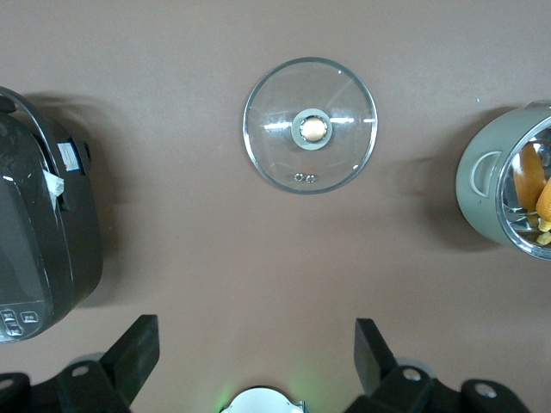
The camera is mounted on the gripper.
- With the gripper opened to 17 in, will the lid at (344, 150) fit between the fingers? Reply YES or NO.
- YES
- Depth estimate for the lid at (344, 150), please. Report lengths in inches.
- Around 24.2 in
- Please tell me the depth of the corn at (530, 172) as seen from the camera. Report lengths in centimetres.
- Around 52.7 cm
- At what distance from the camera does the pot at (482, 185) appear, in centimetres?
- Around 52.0 cm
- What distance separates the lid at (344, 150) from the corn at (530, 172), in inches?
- Around 11.7 in
